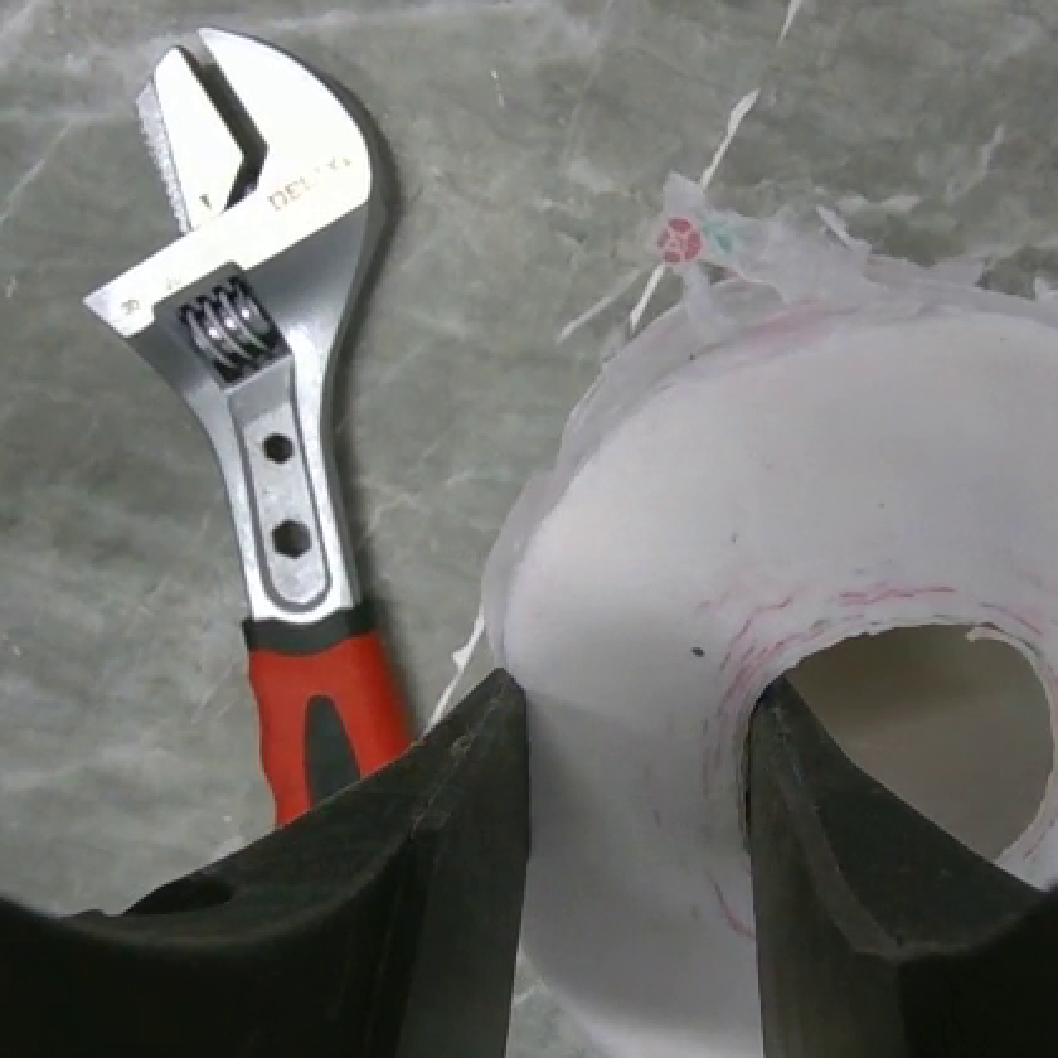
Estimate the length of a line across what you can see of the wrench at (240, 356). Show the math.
Real span ≈ 14.1 cm
Edge pixels: (226, 32), (256, 697)
Span in pixels = √((256 − 226)² + (697 − 32)²) = 666 px
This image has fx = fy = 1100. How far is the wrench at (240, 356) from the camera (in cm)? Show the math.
Depth = focal length × real span ÷ span in pixels = 1100 × 14.1 ÷ 666 = 23.3 cm
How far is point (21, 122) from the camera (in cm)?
23.1
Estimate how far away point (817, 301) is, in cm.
12.8
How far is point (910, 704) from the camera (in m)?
0.144
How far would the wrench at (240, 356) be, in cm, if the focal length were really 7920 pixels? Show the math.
Depth = focal length × real span ÷ span in pixels = 7920 × 14.1 ÷ 666 = 167.7 cm
